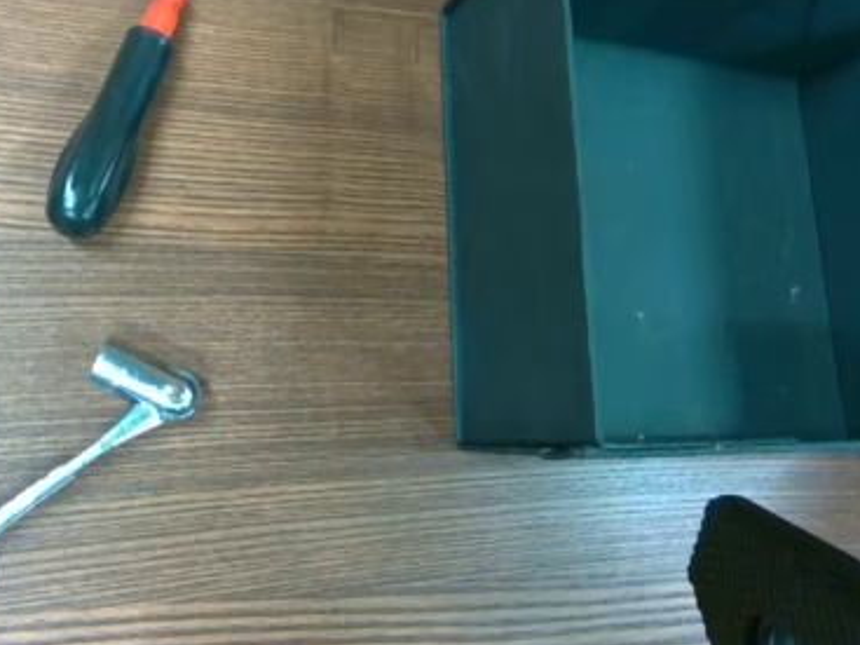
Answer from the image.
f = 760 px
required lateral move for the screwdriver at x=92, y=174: Left
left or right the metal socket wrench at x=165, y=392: Left
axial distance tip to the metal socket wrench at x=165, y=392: 12.4 cm
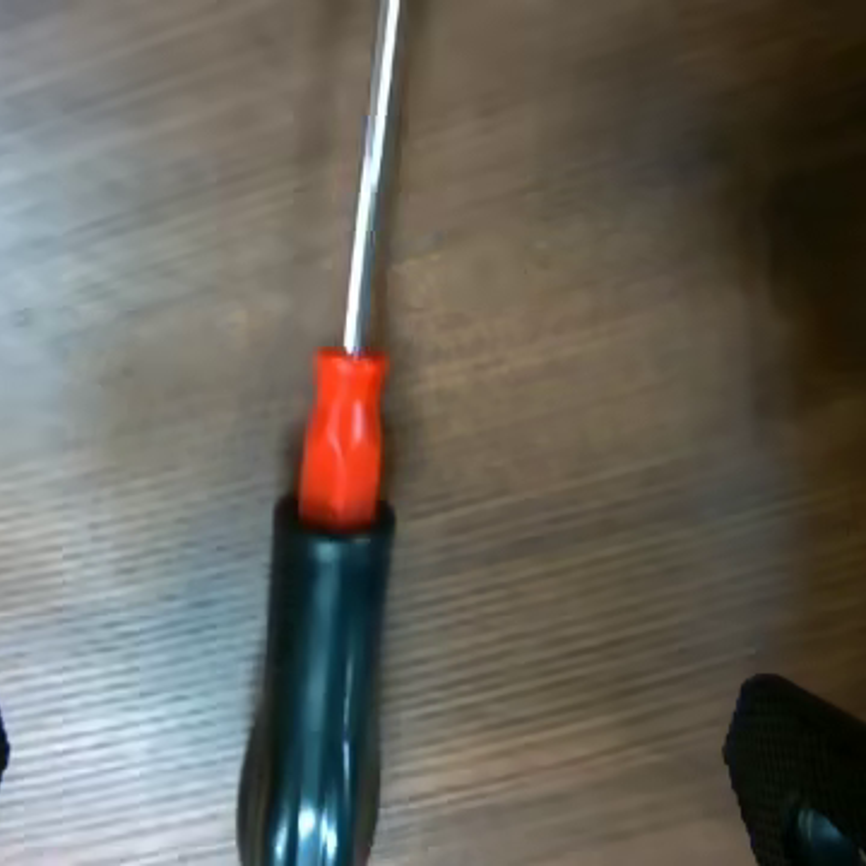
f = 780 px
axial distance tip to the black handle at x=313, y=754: 1.3 cm
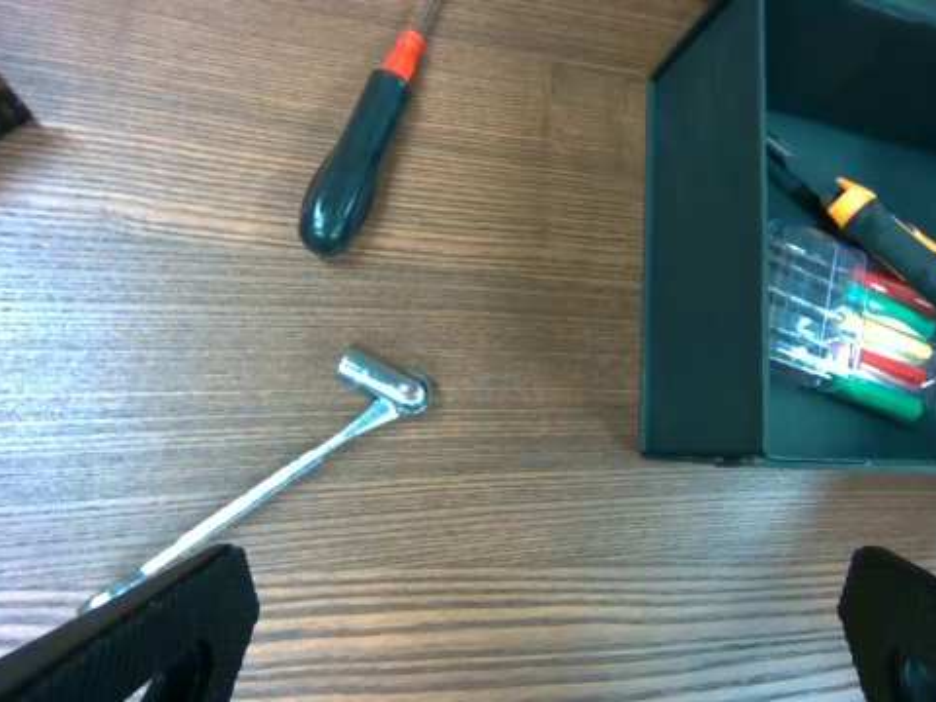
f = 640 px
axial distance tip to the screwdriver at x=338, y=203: 15.6 cm
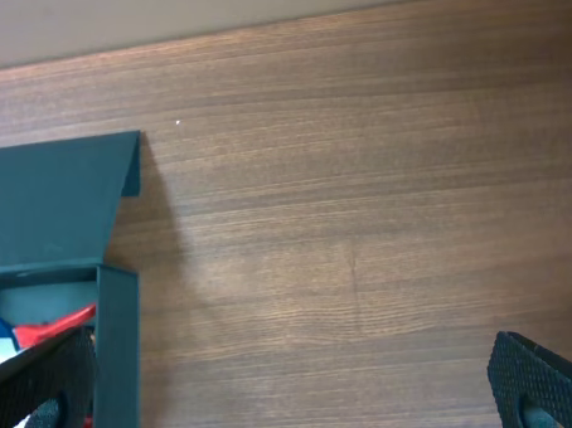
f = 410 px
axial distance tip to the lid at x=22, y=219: 28.0 cm
